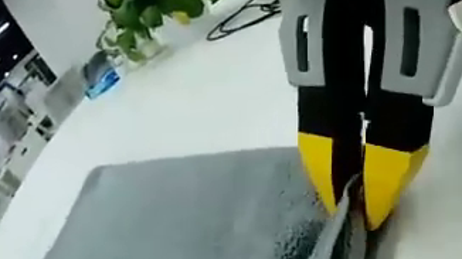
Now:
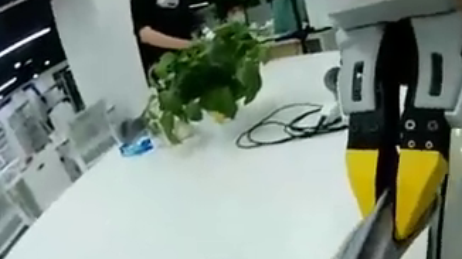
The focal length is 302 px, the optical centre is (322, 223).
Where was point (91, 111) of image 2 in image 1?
[63, 80]
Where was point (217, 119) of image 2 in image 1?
[181, 20]
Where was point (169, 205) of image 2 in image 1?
[130, 118]
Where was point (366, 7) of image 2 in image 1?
moved
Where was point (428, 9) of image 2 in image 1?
moved
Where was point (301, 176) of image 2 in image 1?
hidden
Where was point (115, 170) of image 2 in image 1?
[82, 114]
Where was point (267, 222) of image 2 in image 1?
[245, 90]
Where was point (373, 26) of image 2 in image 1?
moved
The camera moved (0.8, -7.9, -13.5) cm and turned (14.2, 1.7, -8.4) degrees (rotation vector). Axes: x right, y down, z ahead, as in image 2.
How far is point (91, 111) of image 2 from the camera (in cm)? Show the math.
In image 1: (63, 80)
Lens distortion: too large to triangulate
Depth by eye ~ 202.7 cm
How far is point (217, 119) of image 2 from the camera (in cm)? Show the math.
In image 1: (181, 20)
Lens distortion: too large to triangulate
Depth by eye ~ 73.1 cm
